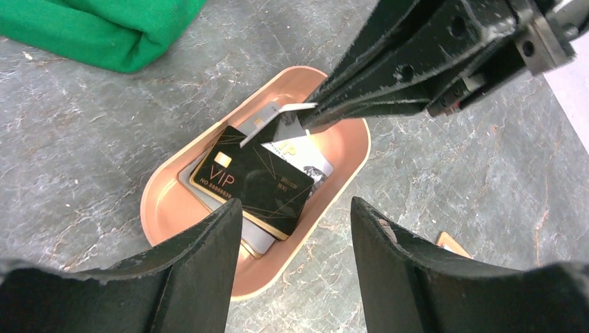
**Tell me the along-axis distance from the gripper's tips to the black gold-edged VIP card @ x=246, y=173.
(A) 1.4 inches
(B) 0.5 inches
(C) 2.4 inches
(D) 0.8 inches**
(C)

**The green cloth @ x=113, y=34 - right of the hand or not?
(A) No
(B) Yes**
(A)

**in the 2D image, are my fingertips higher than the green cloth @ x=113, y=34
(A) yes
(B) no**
(B)

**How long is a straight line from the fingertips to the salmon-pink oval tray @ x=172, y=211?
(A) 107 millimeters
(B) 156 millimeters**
(A)

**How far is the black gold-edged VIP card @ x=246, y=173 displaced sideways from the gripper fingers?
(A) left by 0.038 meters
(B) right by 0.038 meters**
(A)

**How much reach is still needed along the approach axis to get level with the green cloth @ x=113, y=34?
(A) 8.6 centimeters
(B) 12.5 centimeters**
(B)

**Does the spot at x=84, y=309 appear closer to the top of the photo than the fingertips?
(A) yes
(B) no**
(B)

